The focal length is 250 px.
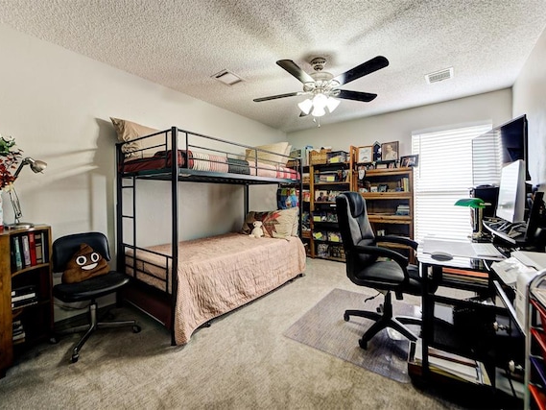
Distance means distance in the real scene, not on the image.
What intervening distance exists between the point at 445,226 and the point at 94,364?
4389mm

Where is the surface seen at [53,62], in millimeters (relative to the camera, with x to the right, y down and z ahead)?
(-1949, -1259, 2188)

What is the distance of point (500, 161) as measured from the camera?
2583 mm

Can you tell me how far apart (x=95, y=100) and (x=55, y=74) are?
34 cm

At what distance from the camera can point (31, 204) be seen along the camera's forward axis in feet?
6.80

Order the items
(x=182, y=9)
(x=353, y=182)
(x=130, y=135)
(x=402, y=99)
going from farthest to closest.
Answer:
(x=353, y=182) → (x=402, y=99) → (x=130, y=135) → (x=182, y=9)

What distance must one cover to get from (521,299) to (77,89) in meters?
3.42

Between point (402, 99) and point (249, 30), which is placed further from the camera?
point (402, 99)

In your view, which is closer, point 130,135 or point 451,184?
point 130,135

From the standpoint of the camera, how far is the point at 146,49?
7.50 feet

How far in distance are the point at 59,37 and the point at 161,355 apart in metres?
2.73

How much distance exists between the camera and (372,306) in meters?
2.56

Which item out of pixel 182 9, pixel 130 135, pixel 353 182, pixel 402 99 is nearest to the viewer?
pixel 182 9

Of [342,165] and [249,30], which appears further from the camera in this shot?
[342,165]

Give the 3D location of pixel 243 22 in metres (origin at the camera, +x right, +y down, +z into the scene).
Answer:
(-0.23, -1.42, 1.95)

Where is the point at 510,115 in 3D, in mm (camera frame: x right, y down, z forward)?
(3054, -1150, 3263)

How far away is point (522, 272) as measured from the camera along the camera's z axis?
1016 millimetres

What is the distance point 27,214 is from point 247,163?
197 cm

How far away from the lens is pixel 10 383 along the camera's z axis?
153 centimetres

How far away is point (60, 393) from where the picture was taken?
146 centimetres

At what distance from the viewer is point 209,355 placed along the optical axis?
1.82m

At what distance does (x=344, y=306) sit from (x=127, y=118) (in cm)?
307

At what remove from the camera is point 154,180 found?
297 cm
